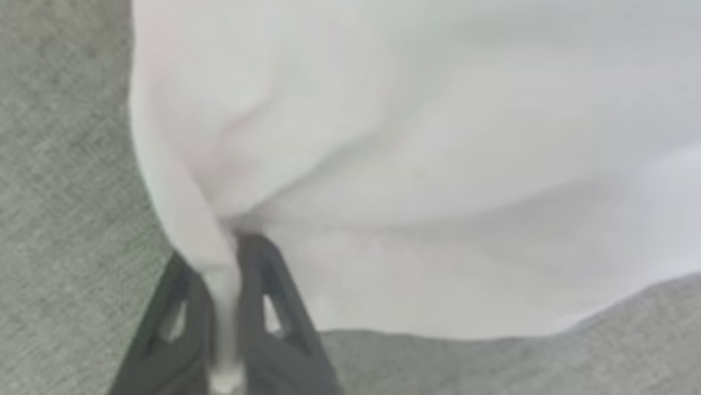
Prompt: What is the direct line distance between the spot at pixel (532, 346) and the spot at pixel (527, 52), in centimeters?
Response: Around 5.6 centimeters.

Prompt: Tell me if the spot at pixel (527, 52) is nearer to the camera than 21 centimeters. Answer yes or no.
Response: Yes.

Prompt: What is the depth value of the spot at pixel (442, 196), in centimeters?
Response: Around 10.4 centimeters.

